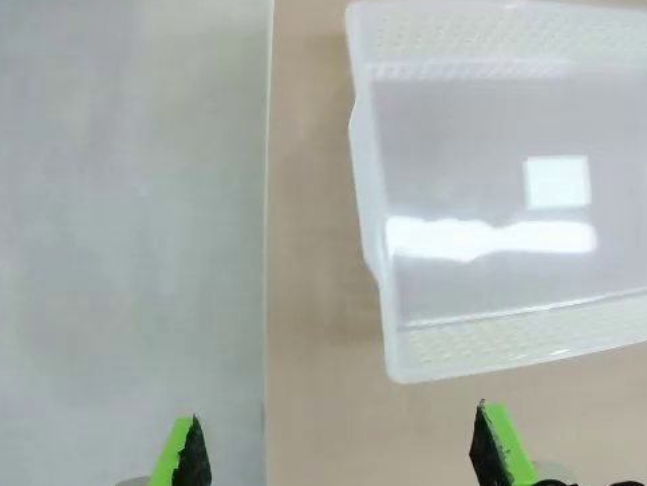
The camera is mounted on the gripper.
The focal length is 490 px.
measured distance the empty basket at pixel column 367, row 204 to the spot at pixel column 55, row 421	1353 mm
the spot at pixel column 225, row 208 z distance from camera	1161 mm
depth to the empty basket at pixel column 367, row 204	251 mm
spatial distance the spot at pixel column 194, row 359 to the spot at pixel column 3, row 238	662 mm
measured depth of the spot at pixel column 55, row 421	1200 mm
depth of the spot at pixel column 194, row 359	1180 mm
